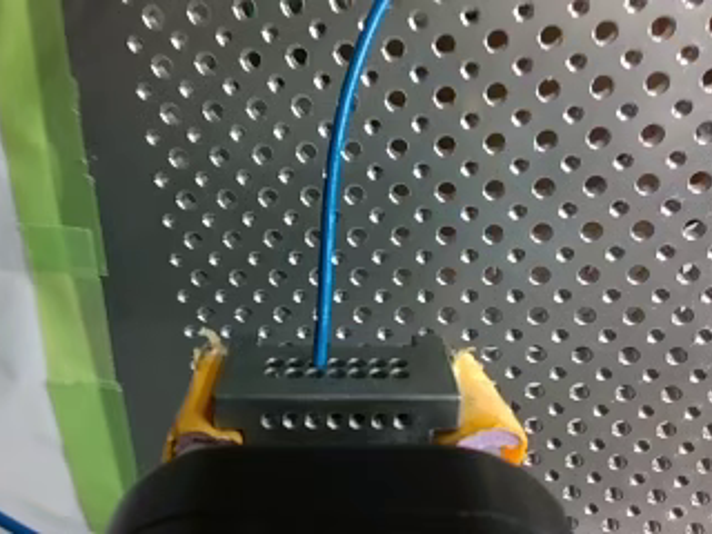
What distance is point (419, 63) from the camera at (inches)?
10.8 inches
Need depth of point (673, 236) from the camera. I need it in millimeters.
288 millimeters
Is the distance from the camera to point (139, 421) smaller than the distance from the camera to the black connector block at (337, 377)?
no
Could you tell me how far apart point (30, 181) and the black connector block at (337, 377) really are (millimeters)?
264 millimeters
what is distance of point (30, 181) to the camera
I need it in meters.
0.320 meters
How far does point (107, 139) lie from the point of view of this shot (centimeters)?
30.6 centimeters
